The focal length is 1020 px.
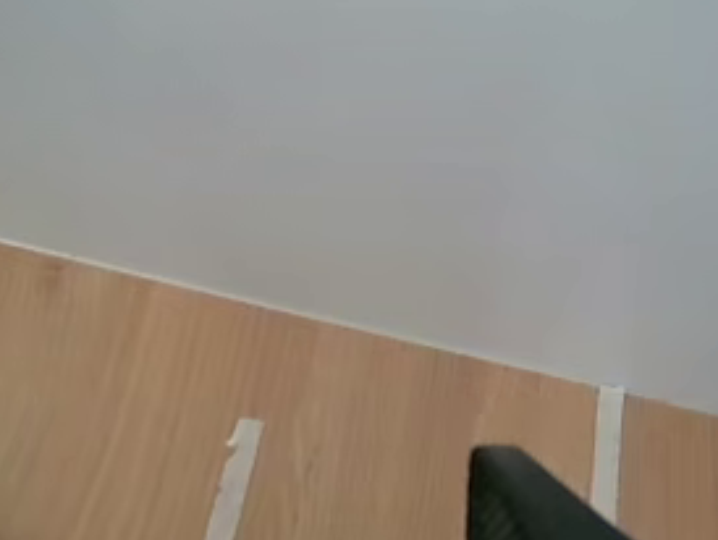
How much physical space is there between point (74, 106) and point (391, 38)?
5.40 inches

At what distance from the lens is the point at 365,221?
418mm

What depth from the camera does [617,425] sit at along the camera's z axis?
1.588 ft

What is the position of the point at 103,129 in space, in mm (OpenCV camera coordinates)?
(-101, -56, 399)

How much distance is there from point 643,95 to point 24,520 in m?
0.298

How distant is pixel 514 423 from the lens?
47.8 centimetres

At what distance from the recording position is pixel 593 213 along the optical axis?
1.261 ft

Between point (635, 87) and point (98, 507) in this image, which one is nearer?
point (635, 87)

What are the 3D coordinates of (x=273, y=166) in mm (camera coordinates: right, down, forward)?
(-34, -41, 398)

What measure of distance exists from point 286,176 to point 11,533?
187mm

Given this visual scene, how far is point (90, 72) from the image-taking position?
370mm

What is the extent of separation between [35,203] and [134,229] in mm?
47

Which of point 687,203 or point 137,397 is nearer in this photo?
point 687,203

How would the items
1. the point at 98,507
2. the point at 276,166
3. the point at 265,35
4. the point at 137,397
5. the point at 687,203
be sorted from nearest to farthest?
the point at 265,35 < the point at 687,203 < the point at 276,166 < the point at 98,507 < the point at 137,397

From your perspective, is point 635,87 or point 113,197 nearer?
point 635,87

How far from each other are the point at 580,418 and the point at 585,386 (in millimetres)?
17

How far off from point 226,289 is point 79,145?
0.110 m

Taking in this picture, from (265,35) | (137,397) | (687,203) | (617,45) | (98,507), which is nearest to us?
(617,45)

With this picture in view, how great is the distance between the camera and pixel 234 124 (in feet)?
1.245

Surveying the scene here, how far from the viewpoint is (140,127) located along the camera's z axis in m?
0.392

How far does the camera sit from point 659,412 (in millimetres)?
490

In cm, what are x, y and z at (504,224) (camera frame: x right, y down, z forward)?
(5.7, -1.8, 40.1)

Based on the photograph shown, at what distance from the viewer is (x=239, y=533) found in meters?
0.435
